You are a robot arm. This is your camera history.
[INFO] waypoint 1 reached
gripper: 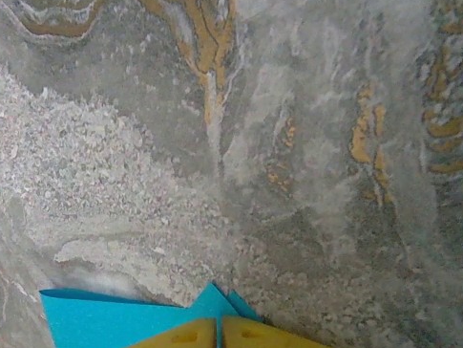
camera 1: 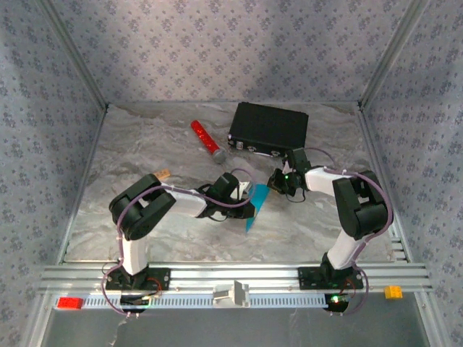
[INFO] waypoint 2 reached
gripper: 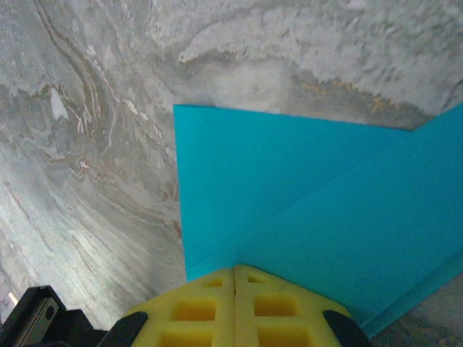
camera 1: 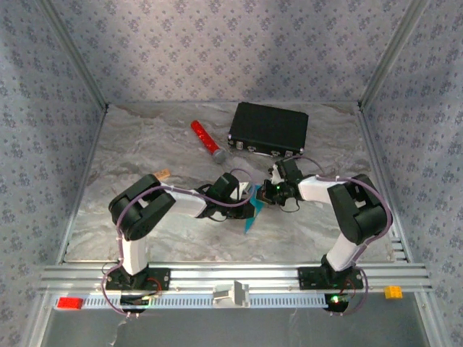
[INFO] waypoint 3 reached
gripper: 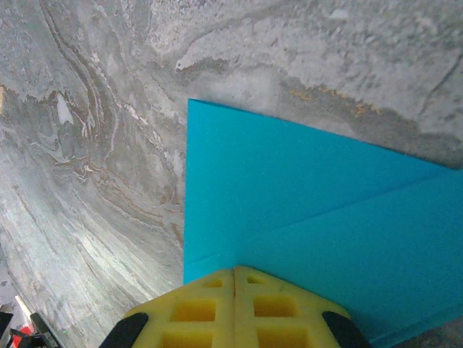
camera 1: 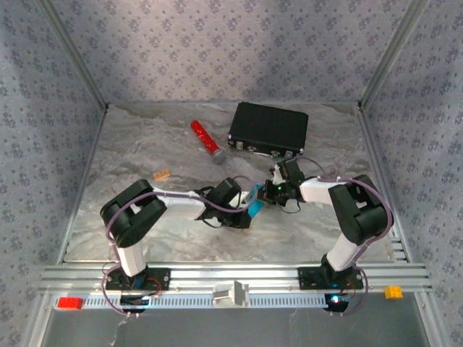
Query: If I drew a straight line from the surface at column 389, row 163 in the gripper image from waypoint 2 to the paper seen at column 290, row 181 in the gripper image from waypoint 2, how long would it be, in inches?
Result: 0.9 inches or so.
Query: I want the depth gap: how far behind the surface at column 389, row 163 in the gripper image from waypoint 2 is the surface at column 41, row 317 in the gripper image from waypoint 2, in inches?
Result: Roughly 3.1 inches farther from the camera.
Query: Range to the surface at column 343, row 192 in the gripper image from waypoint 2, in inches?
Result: 2.5 inches or so.
